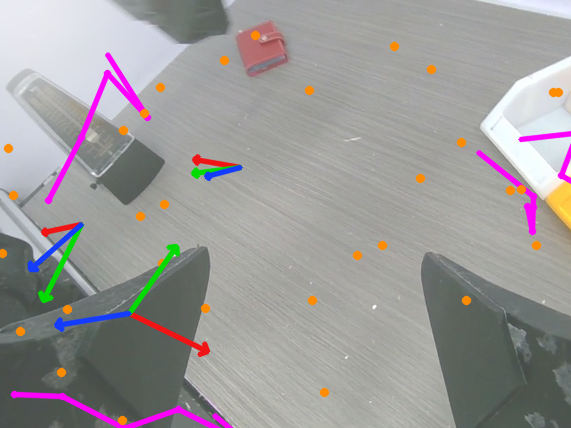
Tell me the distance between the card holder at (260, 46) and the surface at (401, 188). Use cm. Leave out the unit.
37.2

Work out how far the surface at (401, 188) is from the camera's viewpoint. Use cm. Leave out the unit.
48.3

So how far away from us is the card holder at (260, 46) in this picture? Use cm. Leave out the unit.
67.3

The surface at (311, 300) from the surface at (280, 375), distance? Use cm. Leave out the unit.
8.8

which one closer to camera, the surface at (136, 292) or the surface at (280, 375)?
surface at (136, 292)

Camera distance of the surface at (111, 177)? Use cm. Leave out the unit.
57.4

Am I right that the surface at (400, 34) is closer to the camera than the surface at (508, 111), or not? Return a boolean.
False

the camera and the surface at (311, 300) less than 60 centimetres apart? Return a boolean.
True

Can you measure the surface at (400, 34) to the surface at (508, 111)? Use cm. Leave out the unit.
26.4

